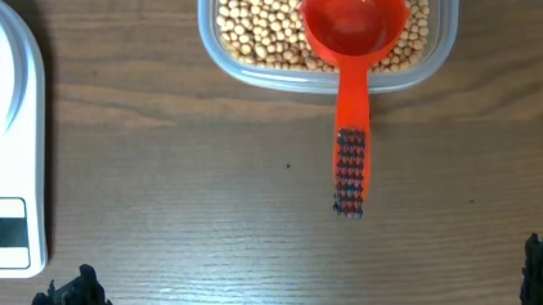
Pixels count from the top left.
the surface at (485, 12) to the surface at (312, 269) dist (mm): 243
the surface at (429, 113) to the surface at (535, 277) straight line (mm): 247
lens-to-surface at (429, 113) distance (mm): 317
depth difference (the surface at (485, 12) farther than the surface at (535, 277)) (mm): 227
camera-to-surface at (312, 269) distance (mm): 325
